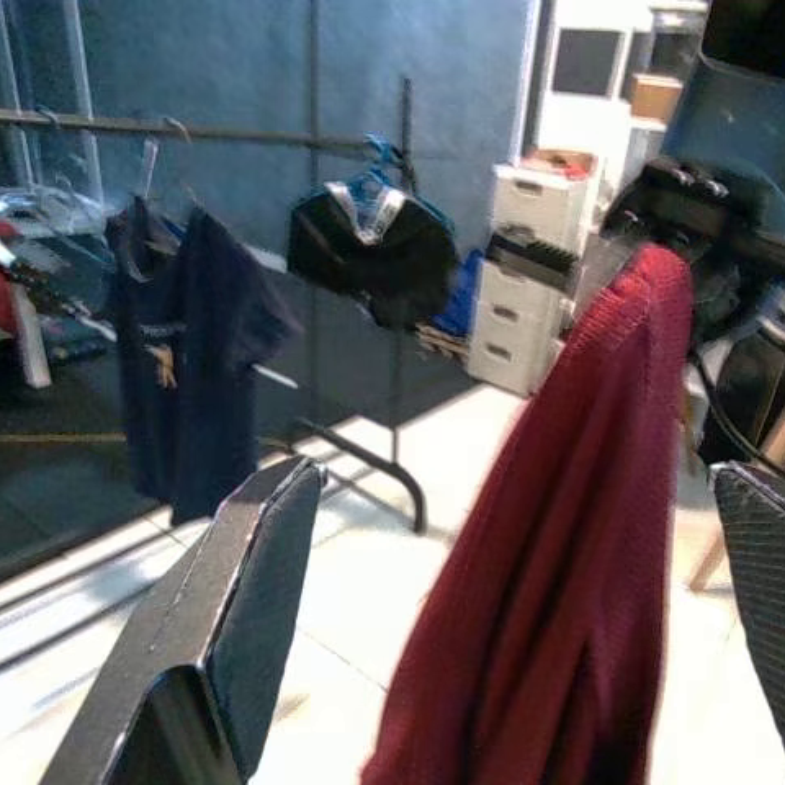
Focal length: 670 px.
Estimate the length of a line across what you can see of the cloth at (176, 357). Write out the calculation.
Physical size ≈ 24.2 cm
Edge pixels: (120, 365), (280, 344)
Apparent size = √((280 − 120)² + (365 − 344)²) = 161 px
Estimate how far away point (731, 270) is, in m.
0.19
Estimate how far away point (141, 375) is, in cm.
96.2
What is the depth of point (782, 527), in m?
0.09
